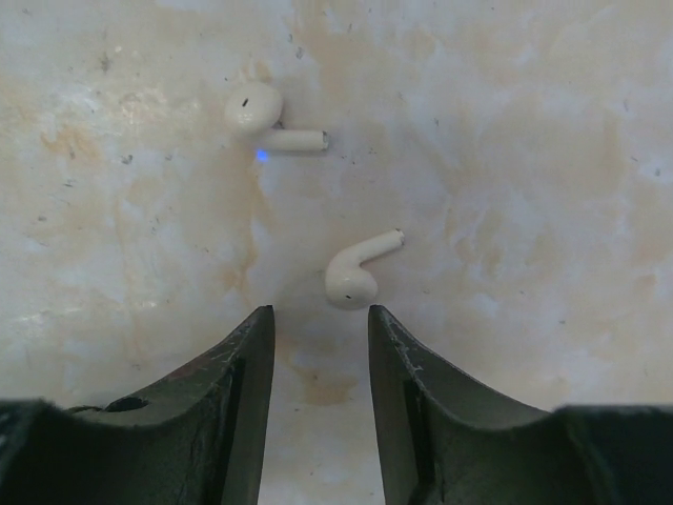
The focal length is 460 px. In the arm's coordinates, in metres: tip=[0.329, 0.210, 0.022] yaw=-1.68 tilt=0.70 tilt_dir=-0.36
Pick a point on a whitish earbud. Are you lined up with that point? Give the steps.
Whitish earbud: at (350, 283)
Going straight down, the gripper lands at: (317, 310)
Offset right in the picture ≈ 0.011 m
Offset up in the picture ≈ 0.010 m
Picture right, in the arm's axes = (cos(yaw), sin(yaw)) = (cos(-1.68), sin(-1.68)) = (-0.109, -0.994)
Picture up, in the arm's axes = (-sin(yaw), cos(yaw)) = (0.994, -0.109)
Move = offset right × picture right + offset up × picture up = 0.011 × (-0.109, -0.994) + 0.010 × (0.994, -0.109) = (0.009, -0.012) m
New position = tip + move = (0.329, 0.210) + (0.009, -0.012) = (0.338, 0.198) m
Distance to move = √(0.009² + (-0.012)²) = 0.015 m
Lined up (within 0.02 m)? 0.015 < 0.02, so yes
